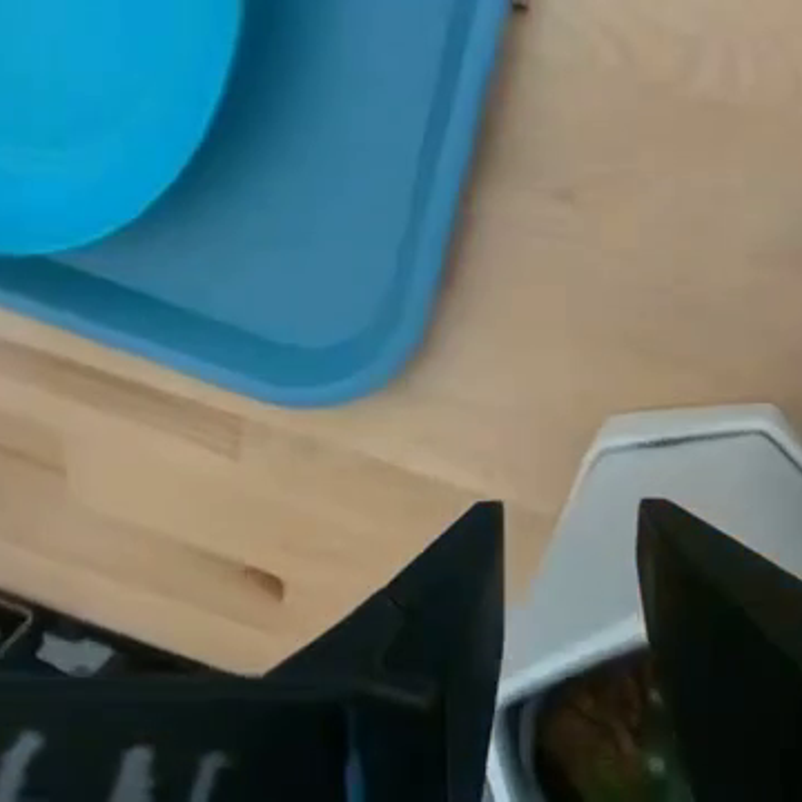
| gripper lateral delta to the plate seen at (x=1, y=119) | 21.7 centimeters left |
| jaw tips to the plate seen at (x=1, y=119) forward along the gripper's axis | 22.3 centimeters |
